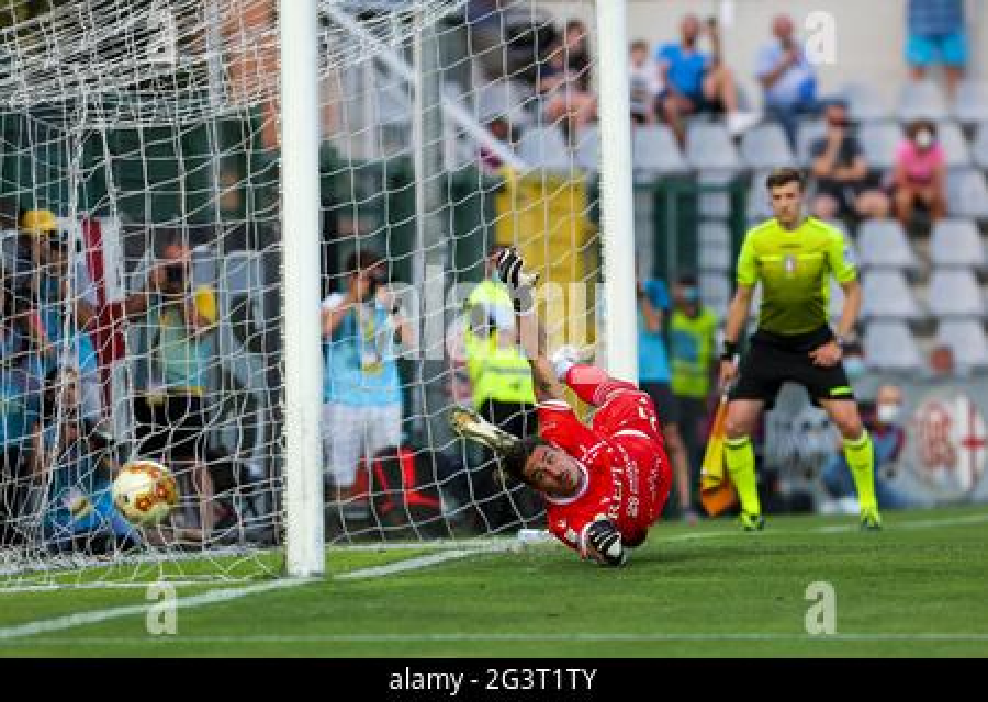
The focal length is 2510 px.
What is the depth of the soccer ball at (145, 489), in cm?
1121.9
